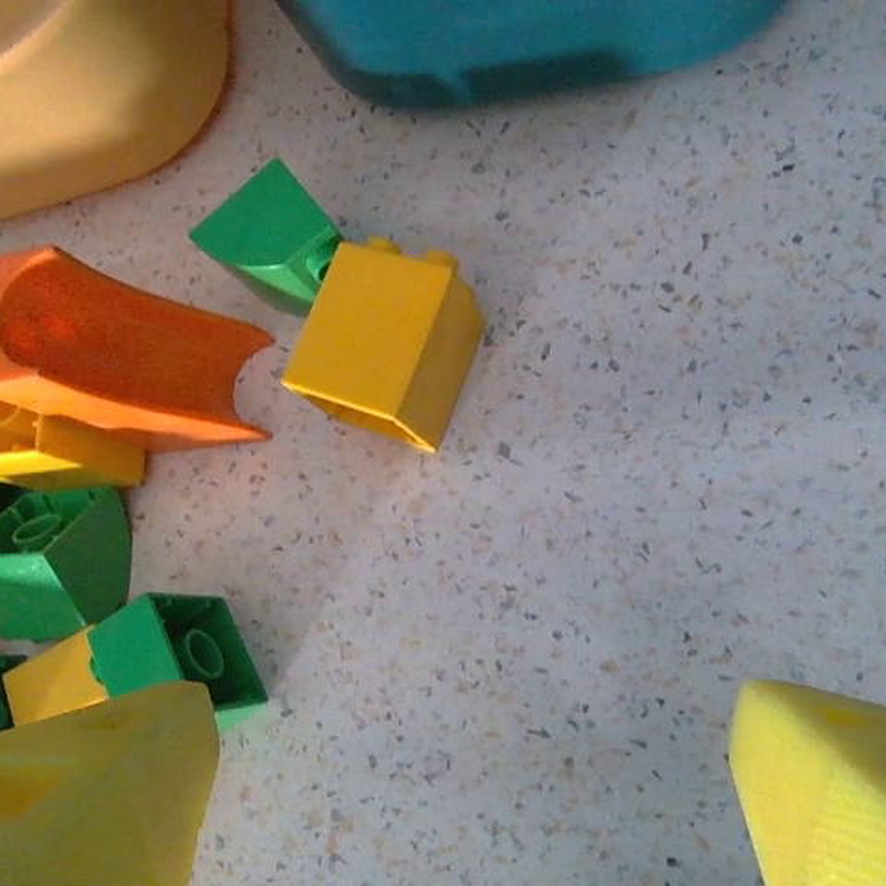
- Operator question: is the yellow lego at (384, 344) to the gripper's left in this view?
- Yes
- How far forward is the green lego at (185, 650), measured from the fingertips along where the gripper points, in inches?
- 2.4 in forward.
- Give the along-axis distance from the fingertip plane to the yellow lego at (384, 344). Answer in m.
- 0.091 m or so.
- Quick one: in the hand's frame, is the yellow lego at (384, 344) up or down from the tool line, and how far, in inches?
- It's 0.8 in up in the gripper's frame.
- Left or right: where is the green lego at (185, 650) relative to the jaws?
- It's left for the green lego at (185, 650).
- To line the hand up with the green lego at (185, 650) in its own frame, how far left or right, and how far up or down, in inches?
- Shift 2.6 in left and 1.7 in down.
